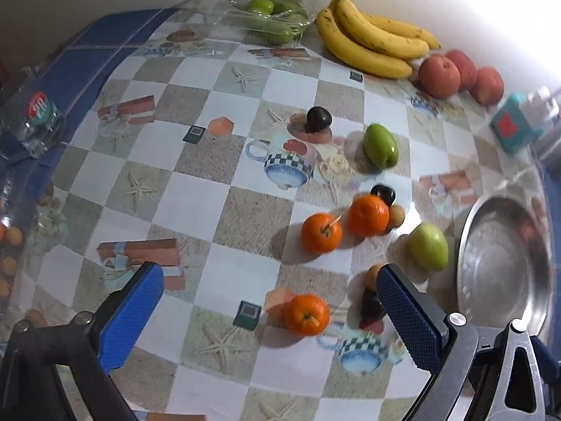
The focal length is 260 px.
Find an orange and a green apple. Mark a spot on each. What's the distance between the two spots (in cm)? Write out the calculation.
Orange: at (368, 211), depth: about 21.7 cm
Green apple: at (380, 146), depth: about 25.3 cm
Offset in the image plane: about 7.3 cm
Depth offset = 25.3 - 21.7 = 3.6 cm
Straight-line distance = sqrt(offset in the image plane^2 + depth offset^2) = sqrt(7.3^2 + 3.6^2) = 8.1 cm
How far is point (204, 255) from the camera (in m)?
0.228
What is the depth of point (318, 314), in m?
0.182
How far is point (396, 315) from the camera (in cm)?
8.5
